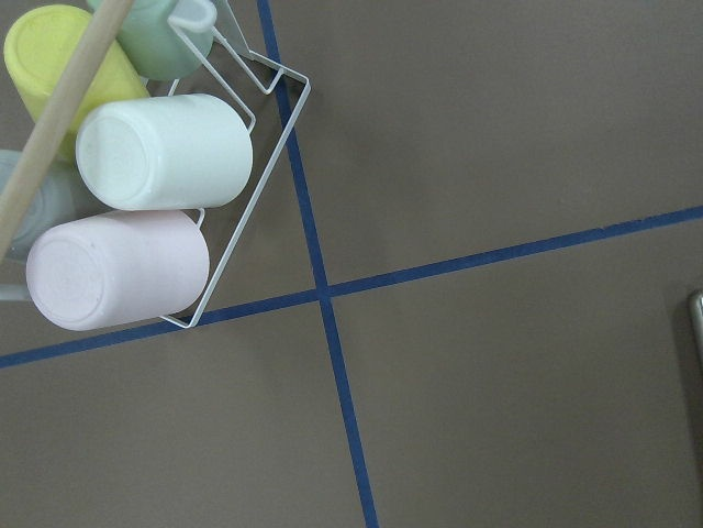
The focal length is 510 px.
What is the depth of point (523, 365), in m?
0.415
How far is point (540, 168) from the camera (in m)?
0.422
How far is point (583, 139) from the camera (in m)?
0.422
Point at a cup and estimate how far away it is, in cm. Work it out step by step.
Location: (118, 266)
Endpoints: (106, 214), (129, 321)
Size in pixels = sqrt((129 - 106)^2 + (321 - 214)^2) = 109 px
Real size ≈ 6.1 cm
Depth = focal length * real size / size in pixels = 510 * 6.1 / 109 = 28.5 cm
